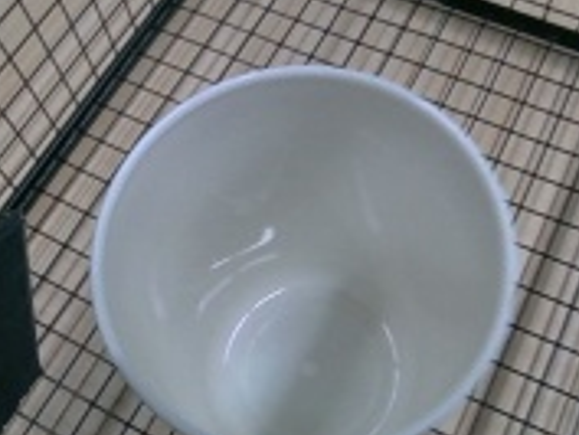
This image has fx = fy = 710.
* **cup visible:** Yes.
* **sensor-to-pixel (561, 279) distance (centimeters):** 23
